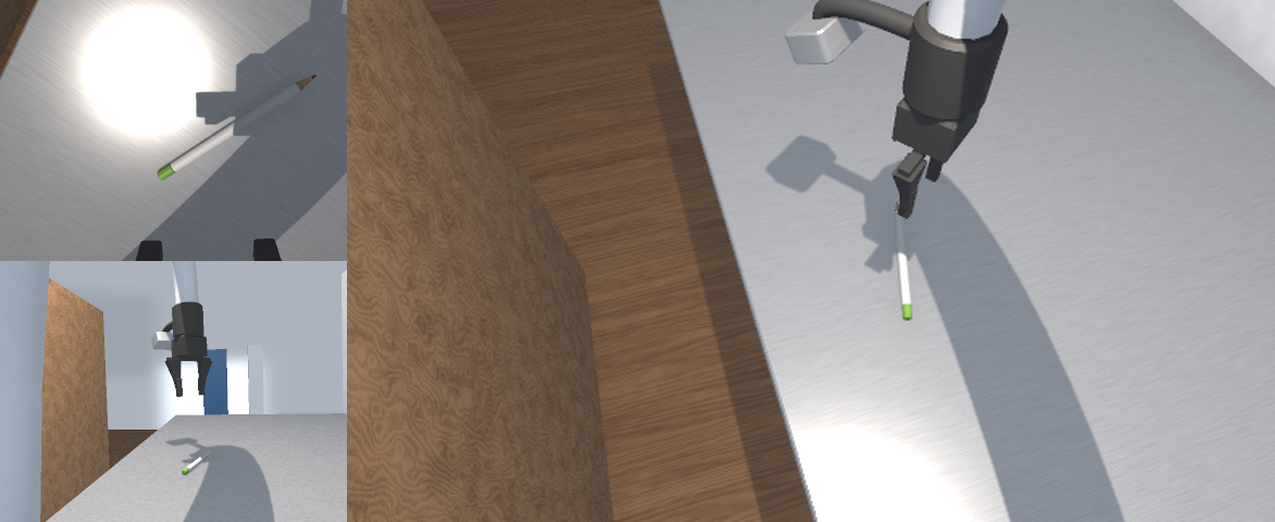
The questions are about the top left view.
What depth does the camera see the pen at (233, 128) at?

Roughly 227 mm.

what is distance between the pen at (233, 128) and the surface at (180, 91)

Roughly 49 mm.

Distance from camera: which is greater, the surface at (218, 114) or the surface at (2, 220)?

The surface at (2, 220).

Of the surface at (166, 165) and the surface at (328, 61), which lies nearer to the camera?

The surface at (328, 61).

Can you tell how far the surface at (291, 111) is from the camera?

Roughly 228 mm.

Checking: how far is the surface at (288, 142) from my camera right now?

Roughly 236 mm.

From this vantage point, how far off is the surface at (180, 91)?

Roughly 230 mm.

